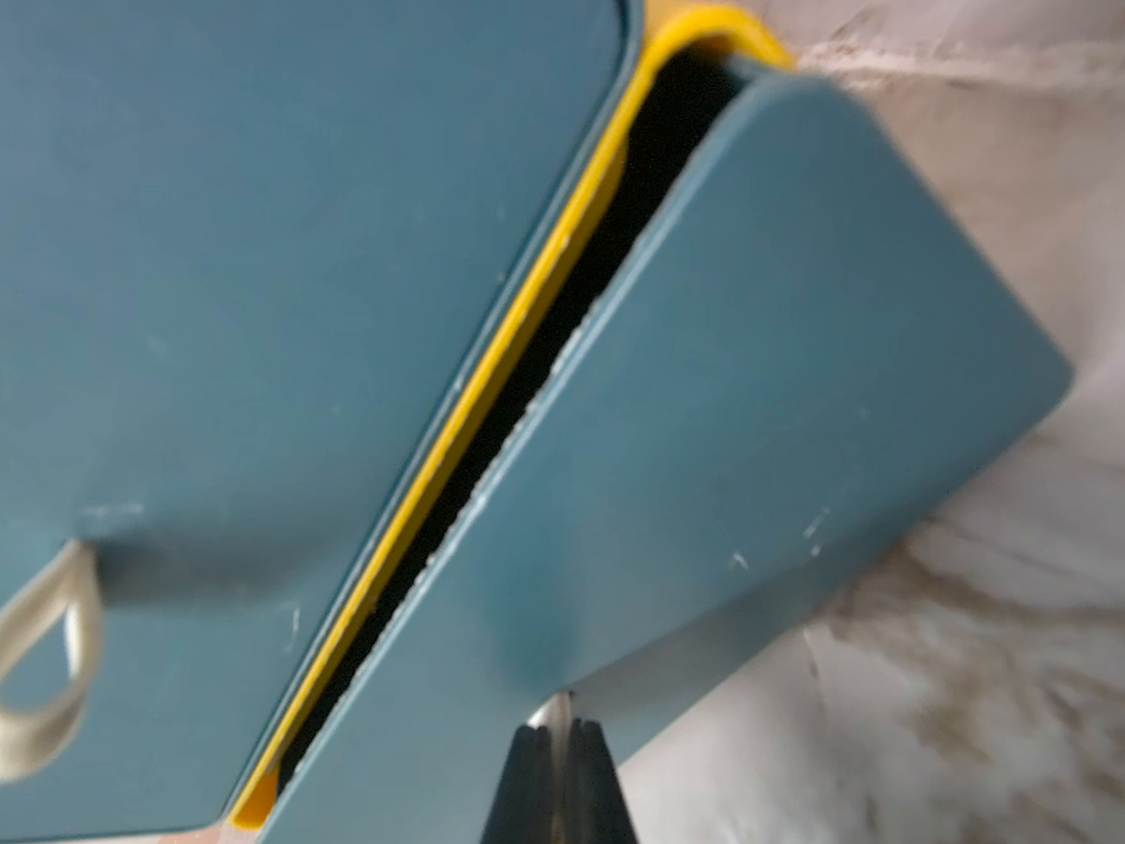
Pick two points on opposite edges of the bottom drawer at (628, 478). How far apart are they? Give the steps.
Real span ≈ 11.6 cm
Endpoints: (309, 749), (944, 210)
Span in the image = √((944 − 309)² + (749 − 210)²) = 833 px
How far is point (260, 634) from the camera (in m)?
0.085
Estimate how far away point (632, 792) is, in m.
0.128
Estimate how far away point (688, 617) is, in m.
0.091
